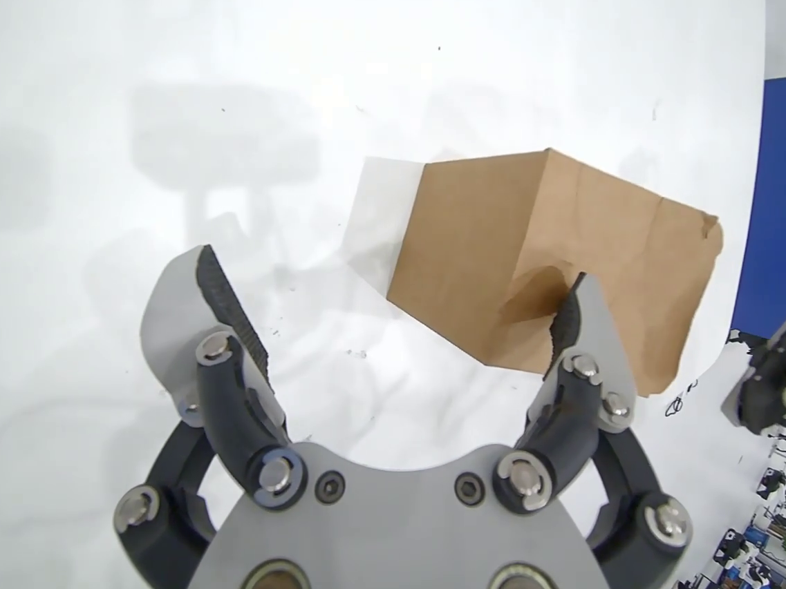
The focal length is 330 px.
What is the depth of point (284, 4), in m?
0.133
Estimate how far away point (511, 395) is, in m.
0.253
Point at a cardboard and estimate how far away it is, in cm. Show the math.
Pixel: (500, 236)
Edge pixels: (515, 368), (587, 166)
Span in pixels = √((587 − 515)² + (368 − 166)²) = 214 px
Actual span ≈ 7.9 cm
Distance from the camera = focal length × actual span / span in pixels = 330 × 7.9 / 214 = 12.2 cm
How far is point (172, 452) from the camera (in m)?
0.075
